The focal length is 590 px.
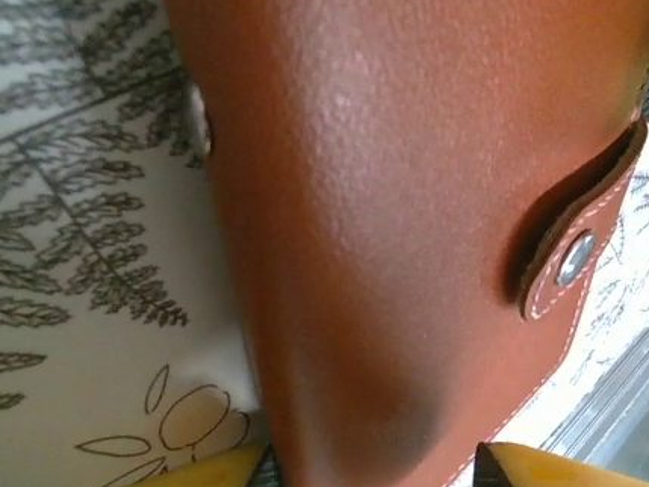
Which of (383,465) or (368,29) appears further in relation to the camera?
(383,465)

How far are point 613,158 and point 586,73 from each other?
24mm

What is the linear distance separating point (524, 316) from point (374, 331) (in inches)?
1.19

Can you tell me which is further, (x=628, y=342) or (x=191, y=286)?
(x=628, y=342)

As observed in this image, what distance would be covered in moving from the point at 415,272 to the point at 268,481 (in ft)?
0.126

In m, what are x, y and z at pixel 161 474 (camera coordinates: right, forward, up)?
(-0.022, 0.081, -0.031)

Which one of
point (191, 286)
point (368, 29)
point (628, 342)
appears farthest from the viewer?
point (628, 342)

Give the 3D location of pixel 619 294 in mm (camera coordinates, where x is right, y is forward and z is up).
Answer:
(104, 201, -18)

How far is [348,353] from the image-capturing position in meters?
0.069

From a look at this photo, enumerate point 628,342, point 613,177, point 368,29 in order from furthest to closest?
1. point 628,342
2. point 613,177
3. point 368,29

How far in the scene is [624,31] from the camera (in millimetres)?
75

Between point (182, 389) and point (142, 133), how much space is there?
0.114 feet

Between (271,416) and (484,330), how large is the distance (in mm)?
35

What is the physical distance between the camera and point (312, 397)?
7.1cm

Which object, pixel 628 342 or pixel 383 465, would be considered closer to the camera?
pixel 383 465

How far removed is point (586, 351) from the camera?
0.202 m

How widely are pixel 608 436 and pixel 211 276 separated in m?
0.313

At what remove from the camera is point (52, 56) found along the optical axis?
0.050 meters

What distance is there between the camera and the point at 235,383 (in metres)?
0.083

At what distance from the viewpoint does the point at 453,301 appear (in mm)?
78

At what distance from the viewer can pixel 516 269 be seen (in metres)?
0.087

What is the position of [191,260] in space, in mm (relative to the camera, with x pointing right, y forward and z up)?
(-15, 68, -2)

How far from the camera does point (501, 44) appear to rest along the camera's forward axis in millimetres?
59
